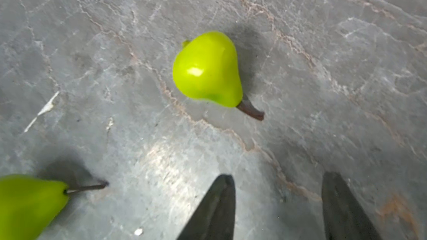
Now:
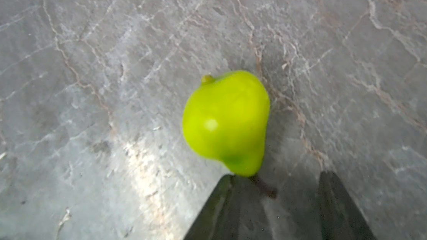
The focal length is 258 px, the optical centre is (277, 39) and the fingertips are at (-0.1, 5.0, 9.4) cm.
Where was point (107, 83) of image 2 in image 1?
[124, 26]
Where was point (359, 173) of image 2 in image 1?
[319, 43]
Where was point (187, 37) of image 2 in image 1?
out of view
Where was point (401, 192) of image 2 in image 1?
[352, 49]
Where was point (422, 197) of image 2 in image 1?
[367, 49]
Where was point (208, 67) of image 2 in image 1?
out of view
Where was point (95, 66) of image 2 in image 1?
[112, 17]
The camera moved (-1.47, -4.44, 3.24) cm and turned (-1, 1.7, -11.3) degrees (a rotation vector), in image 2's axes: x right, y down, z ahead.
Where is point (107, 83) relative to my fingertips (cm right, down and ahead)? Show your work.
Match in image 1: (124, 26)
Lens distortion: small
With the camera's turn undone = (124, 26) rotated by (1, -1.7, 11.3) degrees = (119, -10)
Shift in y = -10 - 83 = -93 px
Pixels from centre = -10 - 39 = -49 px
Depth = (focal length * move down - pixels from centre * move ahead) / shift = (258 * (-4.44) - (-49) * 3.24) / (-93) = (-1145.52 - (-158.76)) / (-93) = -986.76 / (-93) = 10.6 cm
Right of the camera = (x - centre x) * depth / focal length = (107 - 277) * 10.6 / 258 = -7.0 cm
Down from the camera = (y - centre y) * depth / focal length = (83 - 39) * 10.6 / 258 = 1.8 cm
From the fingertips = (right, down, depth) - fingertips = (-7.0, 1.8, 10.6) - (-0.1, 5.0, 9.4) = (-6.9, -3.2, 1.2) cm
Between the fingers? no
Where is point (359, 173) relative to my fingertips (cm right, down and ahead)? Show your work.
Match in image 1: (319, 43)
Lens distortion: small
With the camera's turn undone = (319, 43) rotated by (1, -1.7, 11.3) degrees = (310, 46)
Shift in y = 46 - 173 = -127 px
Pixels from centre = 46 - 39 = 7 px
Depth = (focal length * move down - pixels from centre * move ahead) / shift = (258 * (-4.44) - 7 * 3.24) / (-127) = (-1145.52 - 22.68) / (-127) = -1168.2 / (-127) = 9.2 cm
Right of the camera ~ 2.9 cm
Down from the camera ~ 4.5 cm
From the fingertips = (right, down, depth) - fingertips = (2.9, 4.5, 9.2) - (-0.1, 5.0, 9.4) = (3.0, -0.5, -0.2) cm
Between the fingers? maybe
